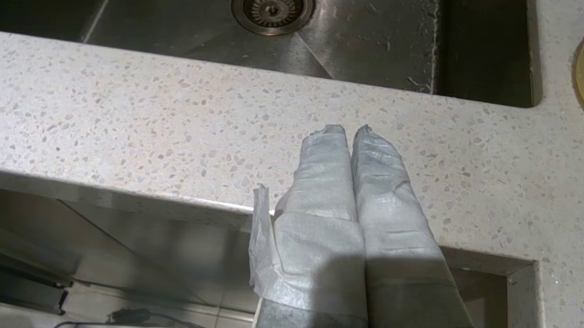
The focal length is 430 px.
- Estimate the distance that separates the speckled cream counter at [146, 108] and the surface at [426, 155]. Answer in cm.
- ~16.8 cm
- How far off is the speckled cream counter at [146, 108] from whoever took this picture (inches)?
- ~10.3 in
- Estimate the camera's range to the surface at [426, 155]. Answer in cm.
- ~23.6 cm
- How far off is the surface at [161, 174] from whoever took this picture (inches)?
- ~9.5 in
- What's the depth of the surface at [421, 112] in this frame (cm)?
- ~24.8 cm
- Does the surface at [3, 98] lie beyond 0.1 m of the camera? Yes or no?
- yes
